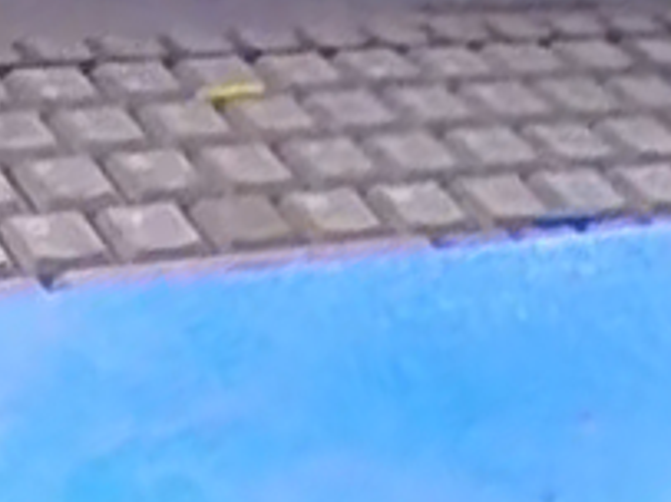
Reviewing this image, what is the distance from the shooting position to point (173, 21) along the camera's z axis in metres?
0.459

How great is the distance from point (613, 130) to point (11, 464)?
21.3 cm

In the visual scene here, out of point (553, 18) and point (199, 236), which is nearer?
point (199, 236)

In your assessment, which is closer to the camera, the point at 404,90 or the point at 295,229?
the point at 295,229

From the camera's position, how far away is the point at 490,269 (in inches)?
13.57

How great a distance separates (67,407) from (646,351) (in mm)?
95

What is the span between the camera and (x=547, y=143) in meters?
0.440

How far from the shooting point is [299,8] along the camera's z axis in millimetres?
477

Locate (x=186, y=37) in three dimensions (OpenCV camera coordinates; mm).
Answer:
(-32, -46, 452)

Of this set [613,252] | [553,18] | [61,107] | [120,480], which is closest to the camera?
[120,480]

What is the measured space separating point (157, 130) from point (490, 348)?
0.118 meters

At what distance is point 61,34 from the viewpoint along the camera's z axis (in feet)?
1.451

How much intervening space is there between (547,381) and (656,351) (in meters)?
0.023

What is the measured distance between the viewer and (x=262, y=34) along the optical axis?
1.510ft

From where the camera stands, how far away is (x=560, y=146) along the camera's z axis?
43.9cm

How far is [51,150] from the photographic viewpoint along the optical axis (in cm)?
39.8

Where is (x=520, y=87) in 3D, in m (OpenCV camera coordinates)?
(0.040, -0.035, 0.463)

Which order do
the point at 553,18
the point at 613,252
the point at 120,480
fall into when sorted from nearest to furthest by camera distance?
1. the point at 120,480
2. the point at 613,252
3. the point at 553,18

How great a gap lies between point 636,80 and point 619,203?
0.060m

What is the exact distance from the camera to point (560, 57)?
48.2 cm

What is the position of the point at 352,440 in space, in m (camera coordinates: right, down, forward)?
(0.002, 0.026, 0.288)

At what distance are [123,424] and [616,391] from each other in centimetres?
7.7

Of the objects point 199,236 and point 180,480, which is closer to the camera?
point 180,480
